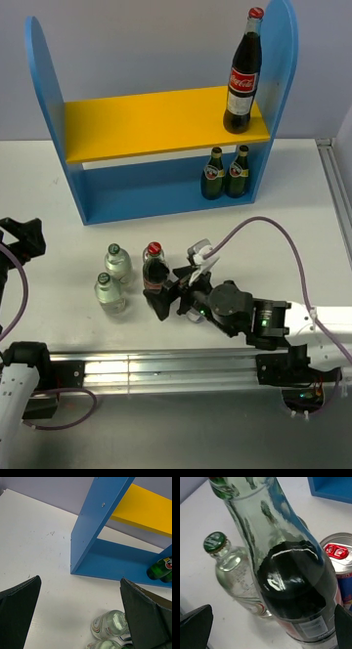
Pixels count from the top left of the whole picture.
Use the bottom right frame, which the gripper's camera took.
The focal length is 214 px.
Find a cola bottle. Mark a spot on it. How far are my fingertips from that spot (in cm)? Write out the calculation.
Where the fingertips would meet: pixel (272, 611), depth: about 14.9 cm
Cola bottle: pixel (297, 597), depth: about 13.7 cm
Ahead = object depth - fingertip depth = 13.7 - 14.9 = -1.2 cm
Right of the fingertips: about 1.7 cm
Down from the fingertips: about -1.1 cm
Total distance = sqrt(ahead^2 + right^2 + down^2) = sqrt((-1.2)^2 + 1.7^2 + (-1.1)^2) = 2.4 cm
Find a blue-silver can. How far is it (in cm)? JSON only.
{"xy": [349, 572], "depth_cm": 20.1}
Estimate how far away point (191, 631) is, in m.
0.115
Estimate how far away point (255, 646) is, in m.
0.335
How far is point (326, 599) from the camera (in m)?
0.148
